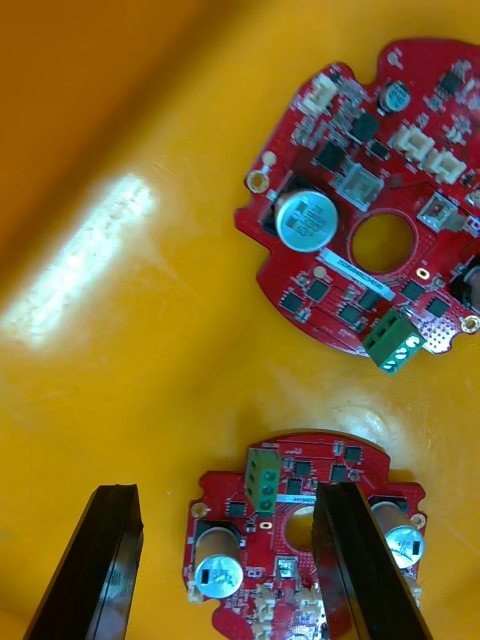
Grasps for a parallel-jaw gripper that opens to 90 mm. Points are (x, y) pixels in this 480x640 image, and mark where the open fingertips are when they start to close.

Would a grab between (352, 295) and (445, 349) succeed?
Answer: Yes

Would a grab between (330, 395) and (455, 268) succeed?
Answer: Yes

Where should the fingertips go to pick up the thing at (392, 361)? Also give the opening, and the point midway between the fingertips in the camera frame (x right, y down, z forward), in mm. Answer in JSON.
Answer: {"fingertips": [[352, 311], [423, 359]], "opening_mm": 31, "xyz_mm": [51, 8, 127]}

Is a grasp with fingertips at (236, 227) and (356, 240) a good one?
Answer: Yes

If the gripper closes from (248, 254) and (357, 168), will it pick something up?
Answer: Yes

